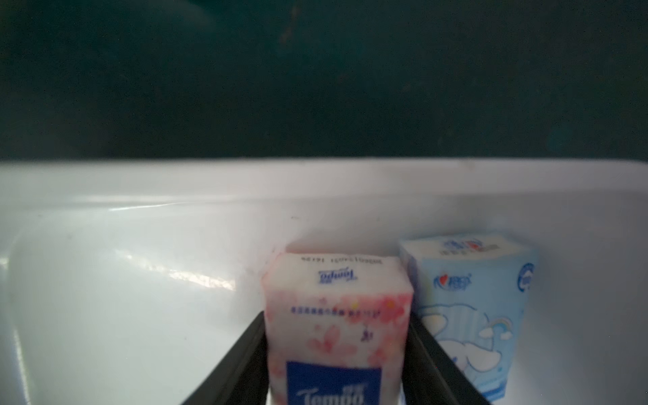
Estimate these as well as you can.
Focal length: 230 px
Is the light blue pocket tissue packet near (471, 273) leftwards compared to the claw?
No.
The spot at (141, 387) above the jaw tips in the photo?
No.
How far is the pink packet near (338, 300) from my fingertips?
Roughly 3.1 cm.
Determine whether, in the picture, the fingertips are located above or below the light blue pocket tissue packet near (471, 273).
Below.
